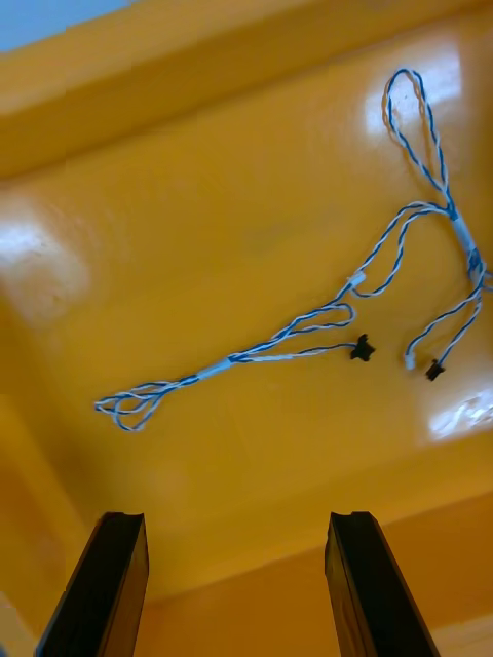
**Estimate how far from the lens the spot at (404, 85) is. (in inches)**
7.3 inches

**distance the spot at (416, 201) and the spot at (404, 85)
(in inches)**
2.1 inches

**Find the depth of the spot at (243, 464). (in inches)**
9.5 inches

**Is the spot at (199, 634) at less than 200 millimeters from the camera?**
no

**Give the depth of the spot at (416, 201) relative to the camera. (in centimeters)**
20.0 centimeters

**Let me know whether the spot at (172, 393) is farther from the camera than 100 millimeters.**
yes

